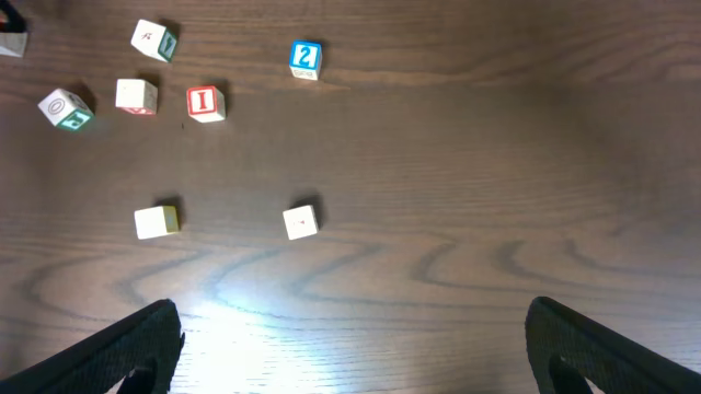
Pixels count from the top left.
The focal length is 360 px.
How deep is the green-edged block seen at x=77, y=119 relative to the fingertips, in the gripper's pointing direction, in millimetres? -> 319 mm.
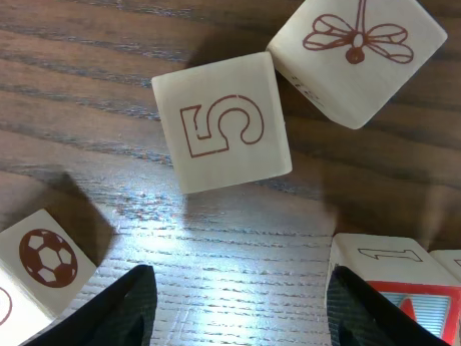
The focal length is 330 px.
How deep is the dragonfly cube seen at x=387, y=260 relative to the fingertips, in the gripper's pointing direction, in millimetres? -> 7 mm.
